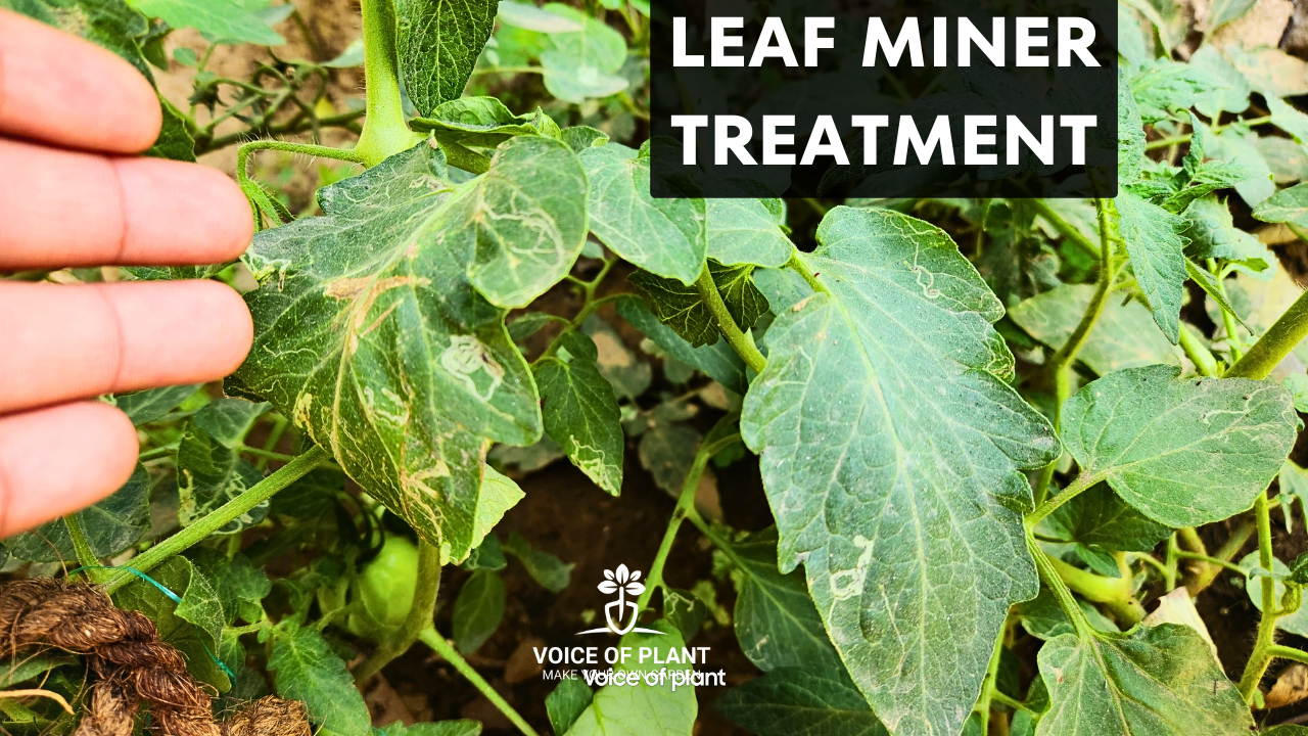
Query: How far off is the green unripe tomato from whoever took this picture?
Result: 18.5 cm
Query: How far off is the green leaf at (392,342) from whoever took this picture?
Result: 11.0 cm
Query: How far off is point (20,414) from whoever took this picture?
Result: 11.4 cm
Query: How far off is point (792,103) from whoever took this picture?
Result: 21.3 cm
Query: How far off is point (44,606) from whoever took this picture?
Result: 11.5 cm
